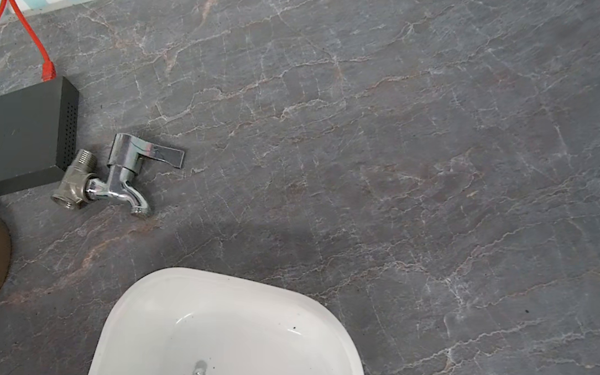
Operator: what depth is the chrome faucet at
[cm] Use a full sentence.
Robot: The distance between the lens and the chrome faucet is 31.3 cm.
Operator: Give the pixel coordinates of a flat black box.
Robot: (3, 149)
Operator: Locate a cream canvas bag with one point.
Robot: This photo doesn't show any cream canvas bag.
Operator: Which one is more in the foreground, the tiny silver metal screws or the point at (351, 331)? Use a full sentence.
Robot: I can't find the tiny silver metal screws in this picture.
